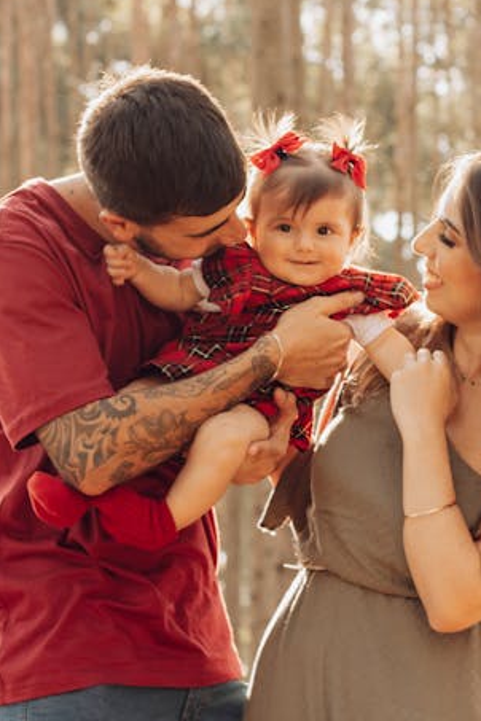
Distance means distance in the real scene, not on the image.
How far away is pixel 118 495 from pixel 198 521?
312 millimetres

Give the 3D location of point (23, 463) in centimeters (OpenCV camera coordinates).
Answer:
(-31, 15, 216)

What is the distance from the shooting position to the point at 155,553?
2.18 metres

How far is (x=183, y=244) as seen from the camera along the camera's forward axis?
2.17 m

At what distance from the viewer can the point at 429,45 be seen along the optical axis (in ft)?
38.9

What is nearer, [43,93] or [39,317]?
[39,317]

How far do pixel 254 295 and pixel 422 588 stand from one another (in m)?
0.54

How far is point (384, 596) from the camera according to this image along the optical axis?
2.20 meters

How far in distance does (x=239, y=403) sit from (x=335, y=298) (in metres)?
0.24

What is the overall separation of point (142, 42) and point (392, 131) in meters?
7.33

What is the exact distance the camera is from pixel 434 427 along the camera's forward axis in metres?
2.14

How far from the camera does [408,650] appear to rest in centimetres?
217

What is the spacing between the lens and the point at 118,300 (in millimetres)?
2247

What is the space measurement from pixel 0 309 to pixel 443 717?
85 cm

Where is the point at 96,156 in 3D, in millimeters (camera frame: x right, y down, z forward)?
(-203, -287, 2096)

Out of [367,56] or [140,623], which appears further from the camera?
[367,56]

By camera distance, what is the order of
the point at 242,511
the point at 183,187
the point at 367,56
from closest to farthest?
1. the point at 183,187
2. the point at 242,511
3. the point at 367,56

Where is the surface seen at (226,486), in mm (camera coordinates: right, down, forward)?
(-20, 182, 2177)

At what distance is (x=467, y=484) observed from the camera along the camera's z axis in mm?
2206

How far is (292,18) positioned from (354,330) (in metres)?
4.24

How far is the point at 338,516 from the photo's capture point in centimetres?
224

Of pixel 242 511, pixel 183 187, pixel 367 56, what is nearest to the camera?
pixel 183 187

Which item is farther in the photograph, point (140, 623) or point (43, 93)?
point (43, 93)
